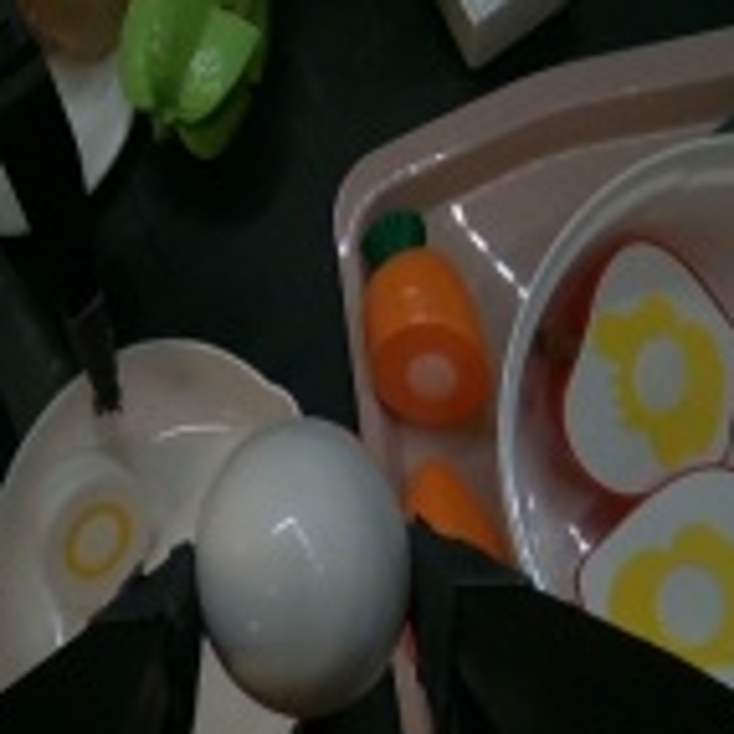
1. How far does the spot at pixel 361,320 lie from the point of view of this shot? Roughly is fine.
27 cm
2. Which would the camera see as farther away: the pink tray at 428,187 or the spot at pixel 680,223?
the pink tray at 428,187
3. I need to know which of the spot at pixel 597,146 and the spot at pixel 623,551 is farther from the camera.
the spot at pixel 597,146
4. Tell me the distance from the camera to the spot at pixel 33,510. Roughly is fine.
25 cm
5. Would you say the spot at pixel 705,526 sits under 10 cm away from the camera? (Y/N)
N
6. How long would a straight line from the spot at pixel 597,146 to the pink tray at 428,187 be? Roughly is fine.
6 cm
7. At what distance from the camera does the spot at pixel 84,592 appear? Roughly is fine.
25 cm
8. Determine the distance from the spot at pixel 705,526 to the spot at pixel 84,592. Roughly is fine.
19 cm
